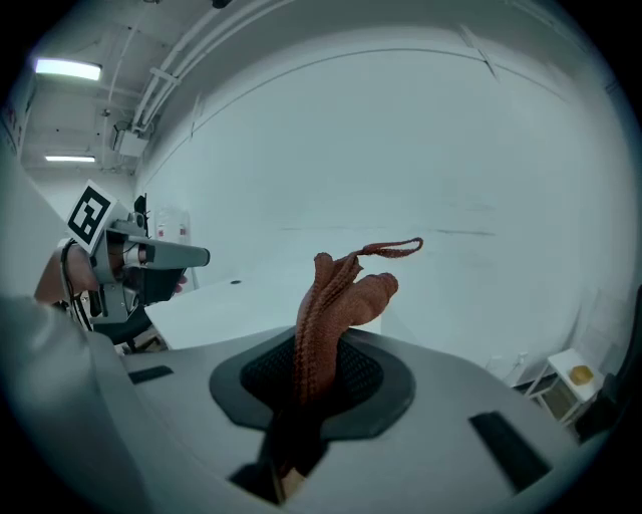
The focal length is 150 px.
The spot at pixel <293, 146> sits 72 centimeters from the camera.
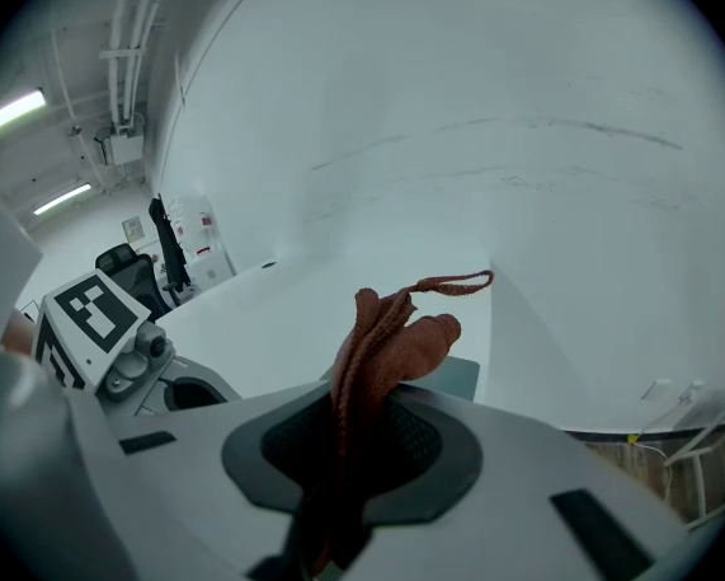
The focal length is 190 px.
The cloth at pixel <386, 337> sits 10 centimeters from the camera.
